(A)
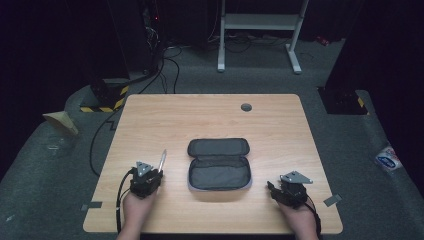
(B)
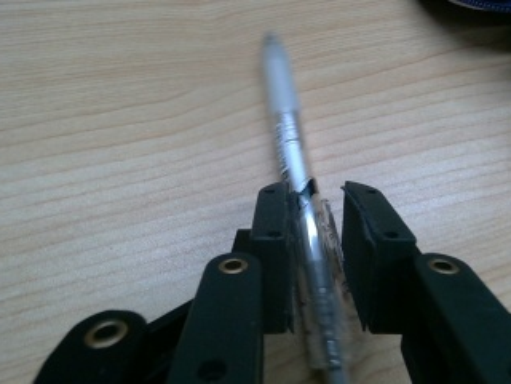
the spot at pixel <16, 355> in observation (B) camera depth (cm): 10
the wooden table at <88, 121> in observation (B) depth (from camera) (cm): 14
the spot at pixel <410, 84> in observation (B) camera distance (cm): 15
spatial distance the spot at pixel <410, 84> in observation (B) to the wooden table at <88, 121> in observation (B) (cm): 14
